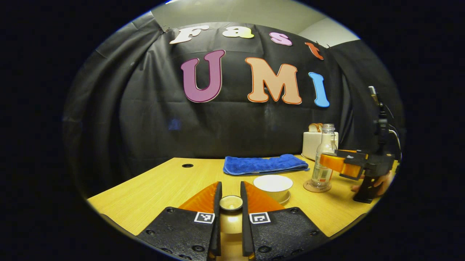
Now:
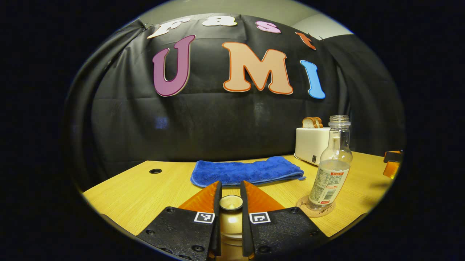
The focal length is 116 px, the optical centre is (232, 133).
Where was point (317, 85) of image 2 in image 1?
[322, 95]
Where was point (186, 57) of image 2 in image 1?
[218, 71]
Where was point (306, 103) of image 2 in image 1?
[312, 111]
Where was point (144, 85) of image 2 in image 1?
[174, 89]
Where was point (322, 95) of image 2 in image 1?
[327, 104]
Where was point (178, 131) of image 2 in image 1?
[208, 132]
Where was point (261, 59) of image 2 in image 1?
[276, 74]
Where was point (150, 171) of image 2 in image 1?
[182, 165]
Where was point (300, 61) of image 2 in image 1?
[309, 73]
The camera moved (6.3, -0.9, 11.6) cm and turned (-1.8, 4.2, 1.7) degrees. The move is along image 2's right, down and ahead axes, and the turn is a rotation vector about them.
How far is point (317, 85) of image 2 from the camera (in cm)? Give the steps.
In image 1: (322, 95)
Lens distortion: too large to triangulate
Depth: about 49.1 cm
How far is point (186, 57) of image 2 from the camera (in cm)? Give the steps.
In image 1: (218, 71)
Lens distortion: too large to triangulate
Depth: about 31.7 cm
